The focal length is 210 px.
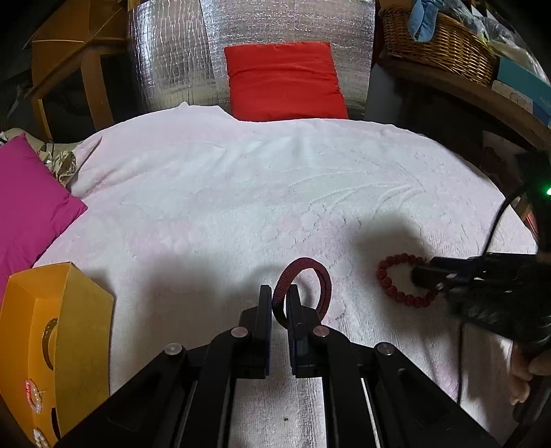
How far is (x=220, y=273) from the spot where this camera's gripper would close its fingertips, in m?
0.072

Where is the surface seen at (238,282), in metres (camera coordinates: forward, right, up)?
(0.177, -0.031, -0.039)

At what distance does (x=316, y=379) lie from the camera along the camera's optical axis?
12.0 centimetres

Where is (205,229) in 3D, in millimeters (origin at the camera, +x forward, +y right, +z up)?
(219, -75, 8)

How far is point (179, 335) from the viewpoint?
0.475 ft

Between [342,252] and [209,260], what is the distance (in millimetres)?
126

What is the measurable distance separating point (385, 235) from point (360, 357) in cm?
16.6

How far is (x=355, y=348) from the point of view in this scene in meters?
0.074

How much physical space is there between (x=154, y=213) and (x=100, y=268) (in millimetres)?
104

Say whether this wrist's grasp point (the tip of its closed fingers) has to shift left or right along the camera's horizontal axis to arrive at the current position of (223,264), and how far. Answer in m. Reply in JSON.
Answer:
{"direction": "left", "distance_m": 0.048}

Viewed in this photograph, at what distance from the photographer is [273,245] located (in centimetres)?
20.2

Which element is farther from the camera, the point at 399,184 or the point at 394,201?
the point at 399,184

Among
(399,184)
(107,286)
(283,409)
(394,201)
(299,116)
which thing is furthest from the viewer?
(299,116)

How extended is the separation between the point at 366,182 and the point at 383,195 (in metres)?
0.035

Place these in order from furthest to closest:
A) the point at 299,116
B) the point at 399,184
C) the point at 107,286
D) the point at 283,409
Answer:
the point at 299,116 → the point at 399,184 → the point at 107,286 → the point at 283,409

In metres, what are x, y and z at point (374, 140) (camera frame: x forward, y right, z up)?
(0.399, 0.220, 0.214)

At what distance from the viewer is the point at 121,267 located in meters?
0.187

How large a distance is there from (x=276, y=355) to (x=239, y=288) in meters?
0.064

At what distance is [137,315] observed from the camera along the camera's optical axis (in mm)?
152

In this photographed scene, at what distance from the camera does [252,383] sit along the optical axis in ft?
0.397

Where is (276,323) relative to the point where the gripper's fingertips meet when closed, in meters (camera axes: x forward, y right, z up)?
(0.021, 0.001, -0.031)

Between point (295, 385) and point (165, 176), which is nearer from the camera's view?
point (295, 385)

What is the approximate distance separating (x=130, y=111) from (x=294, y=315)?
97.3cm

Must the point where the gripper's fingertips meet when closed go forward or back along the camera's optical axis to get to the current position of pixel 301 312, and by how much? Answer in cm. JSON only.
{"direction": "back", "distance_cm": 3.5}

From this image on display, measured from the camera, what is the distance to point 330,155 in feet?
1.091

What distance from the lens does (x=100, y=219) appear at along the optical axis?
0.255 meters
